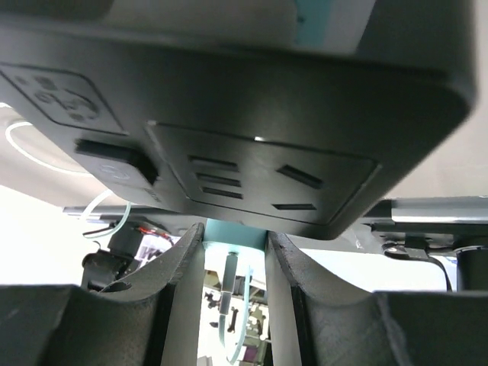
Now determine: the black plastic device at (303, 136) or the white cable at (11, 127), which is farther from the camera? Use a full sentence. Between the black plastic device at (303, 136) and the white cable at (11, 127), the object deeper in the scene is the white cable.
